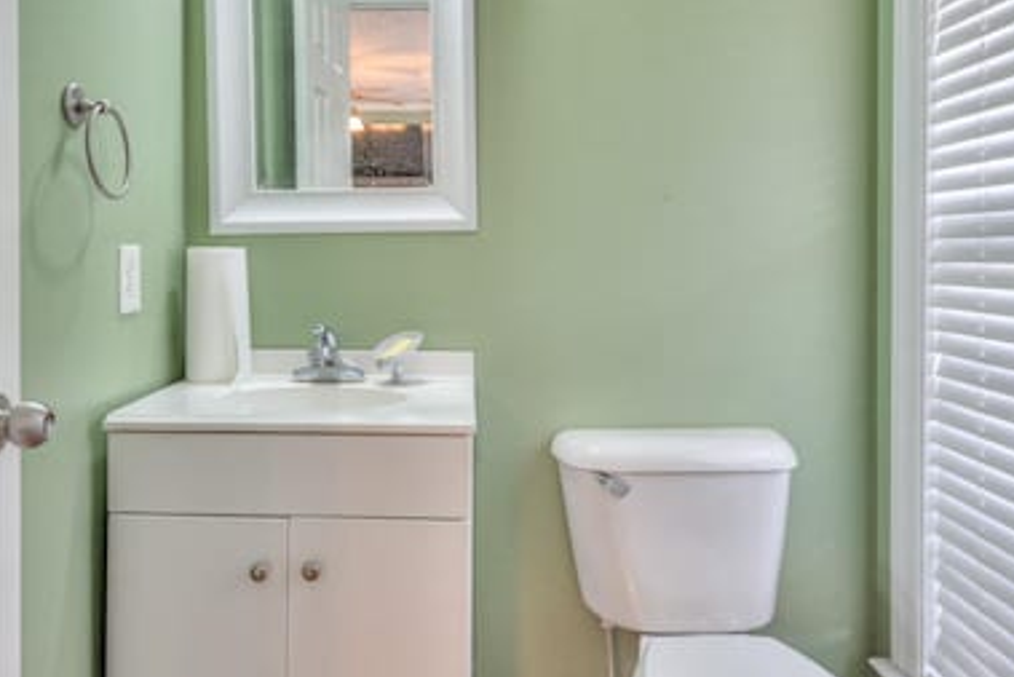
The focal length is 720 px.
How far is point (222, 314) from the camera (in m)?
1.47
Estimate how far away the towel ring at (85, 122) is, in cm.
111.7
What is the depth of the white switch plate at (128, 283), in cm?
129.0
